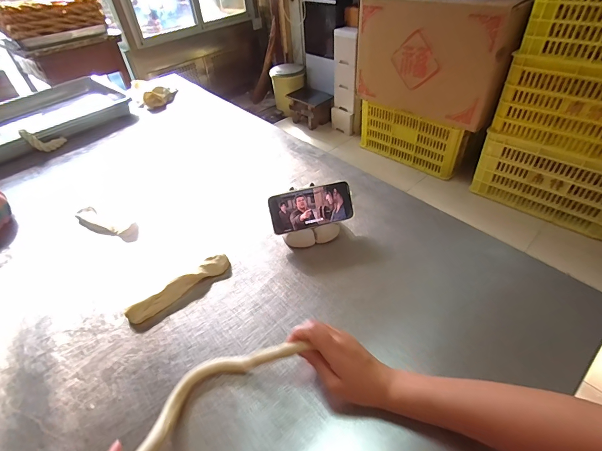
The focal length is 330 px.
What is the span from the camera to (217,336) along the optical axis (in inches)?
19.19

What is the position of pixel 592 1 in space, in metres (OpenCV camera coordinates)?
(1.058, -0.816, 1.195)

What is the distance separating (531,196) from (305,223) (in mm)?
1483

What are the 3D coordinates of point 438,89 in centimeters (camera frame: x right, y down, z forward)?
(65.3, -64.9, 156.5)

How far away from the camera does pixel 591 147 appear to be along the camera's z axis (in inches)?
53.64

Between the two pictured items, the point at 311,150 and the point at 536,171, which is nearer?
the point at 311,150

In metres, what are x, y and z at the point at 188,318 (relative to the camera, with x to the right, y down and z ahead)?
(-0.175, 0.146, 0.513)

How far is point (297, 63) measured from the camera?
2540mm

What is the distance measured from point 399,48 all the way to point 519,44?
0.49 metres

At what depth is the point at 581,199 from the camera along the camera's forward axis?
1485 mm

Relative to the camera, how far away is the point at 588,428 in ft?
0.98

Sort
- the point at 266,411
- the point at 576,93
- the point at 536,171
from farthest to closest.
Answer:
the point at 536,171 > the point at 576,93 > the point at 266,411

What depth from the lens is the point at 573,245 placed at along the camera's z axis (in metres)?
1.57

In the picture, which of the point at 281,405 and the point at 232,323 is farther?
the point at 232,323

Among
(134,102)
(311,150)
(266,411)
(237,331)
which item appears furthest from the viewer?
(134,102)

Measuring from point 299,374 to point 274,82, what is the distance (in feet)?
7.66

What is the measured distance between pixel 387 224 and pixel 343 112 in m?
1.75

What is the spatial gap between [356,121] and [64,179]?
5.706 feet

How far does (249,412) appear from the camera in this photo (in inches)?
16.17

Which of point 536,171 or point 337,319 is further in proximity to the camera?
point 536,171

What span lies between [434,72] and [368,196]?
1.15 metres

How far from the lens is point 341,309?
0.51 m

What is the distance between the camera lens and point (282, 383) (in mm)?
437
